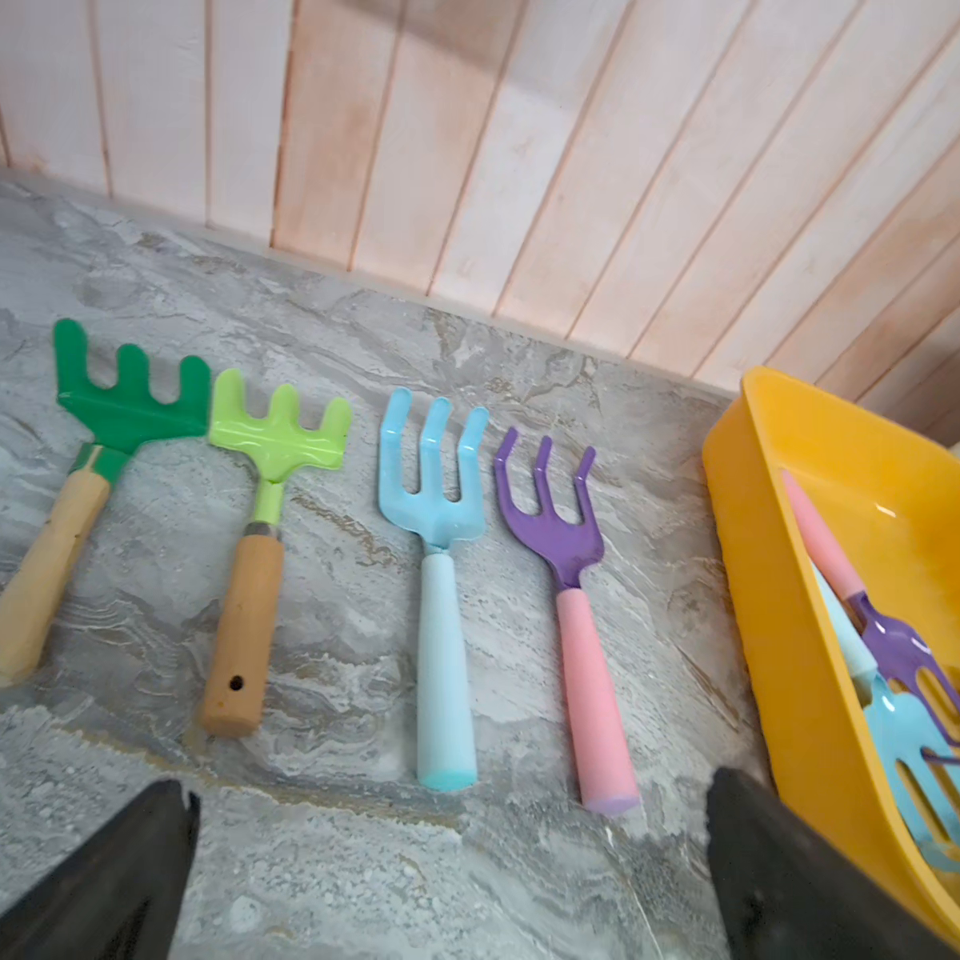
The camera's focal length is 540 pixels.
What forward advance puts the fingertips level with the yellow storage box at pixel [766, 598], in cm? 19.0 cm
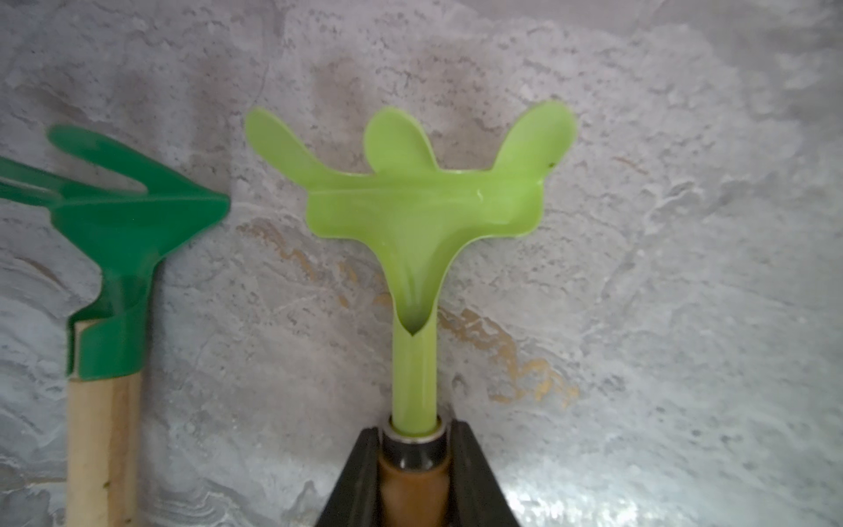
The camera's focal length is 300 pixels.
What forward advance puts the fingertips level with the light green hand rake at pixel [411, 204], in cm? 2.7 cm
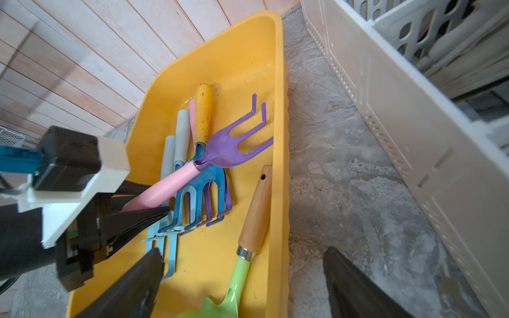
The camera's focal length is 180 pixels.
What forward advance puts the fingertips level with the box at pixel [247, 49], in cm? 23.5 cm
